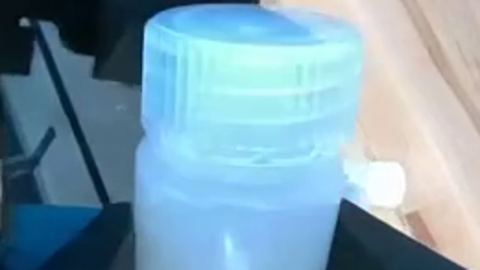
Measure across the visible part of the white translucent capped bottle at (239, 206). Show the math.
Physical size ~ 3.2 cm
Endpoints: (136, 200), (337, 213)
Size in pixels = sqrt((337 - 136)**2 + (213 - 200)**2) = 201 px
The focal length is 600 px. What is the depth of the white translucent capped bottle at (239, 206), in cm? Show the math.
Depth = focal length * physical size / size in pixels = 600 * 3.2 / 201 = 9.6 cm
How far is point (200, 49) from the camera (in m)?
0.08
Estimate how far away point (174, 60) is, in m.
0.09
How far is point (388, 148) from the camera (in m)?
0.45
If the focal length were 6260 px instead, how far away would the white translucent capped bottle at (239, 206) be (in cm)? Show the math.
Depth = focal length * physical size / size in pixels = 6260 * 3.2 / 201 = 99.7 cm
